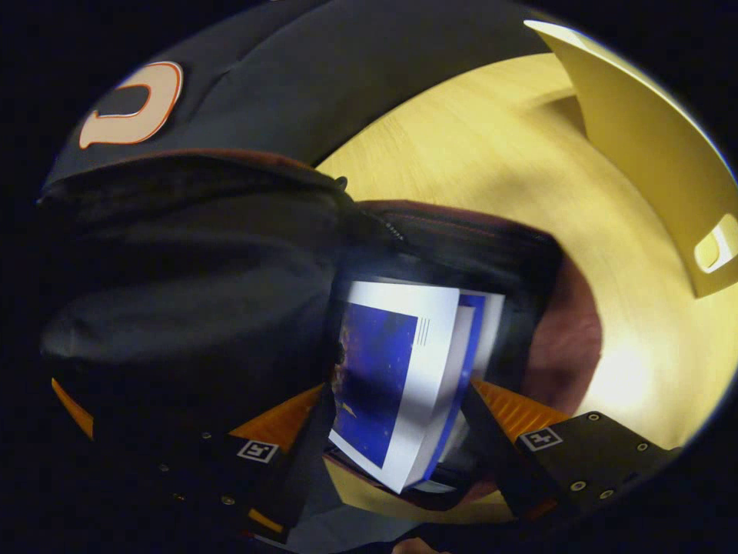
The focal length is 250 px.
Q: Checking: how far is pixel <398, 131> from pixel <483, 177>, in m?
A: 0.211 m
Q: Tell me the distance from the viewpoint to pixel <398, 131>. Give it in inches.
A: 13.6 in
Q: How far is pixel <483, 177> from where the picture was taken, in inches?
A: 8.9 in
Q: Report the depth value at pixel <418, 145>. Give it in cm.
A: 30.6 cm
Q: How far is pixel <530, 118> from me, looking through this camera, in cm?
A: 18.9 cm
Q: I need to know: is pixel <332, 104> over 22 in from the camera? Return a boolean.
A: false
